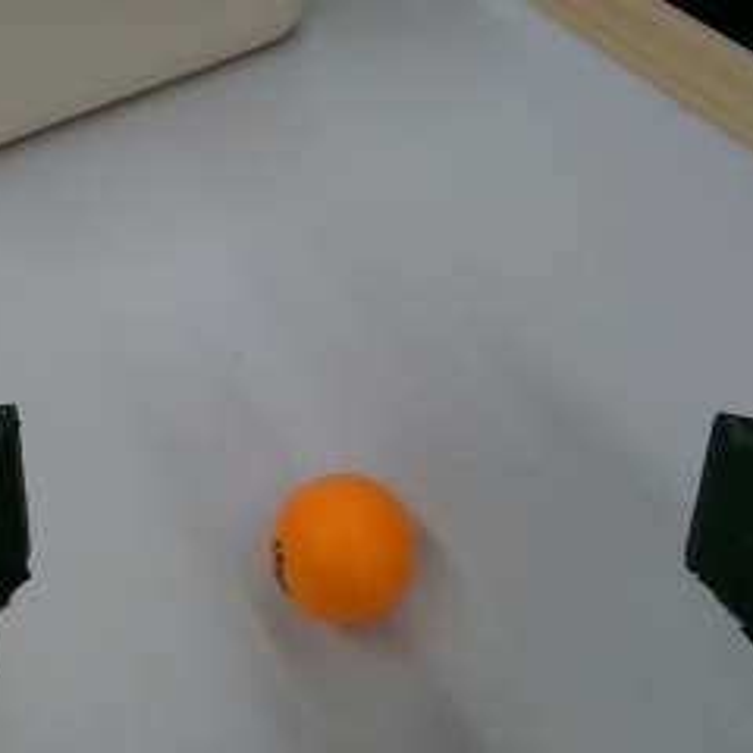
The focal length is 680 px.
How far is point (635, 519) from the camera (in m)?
0.21
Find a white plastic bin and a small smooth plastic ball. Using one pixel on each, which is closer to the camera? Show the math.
White plastic bin: pixel (1, 73), depth ≈ 27.4 cm
Small smooth plastic ball: pixel (343, 550), depth ≈ 17.0 cm
Compare the depths: 17.0 < 27.4
Answer: small smooth plastic ball
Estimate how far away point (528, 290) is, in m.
0.26
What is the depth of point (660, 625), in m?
0.19
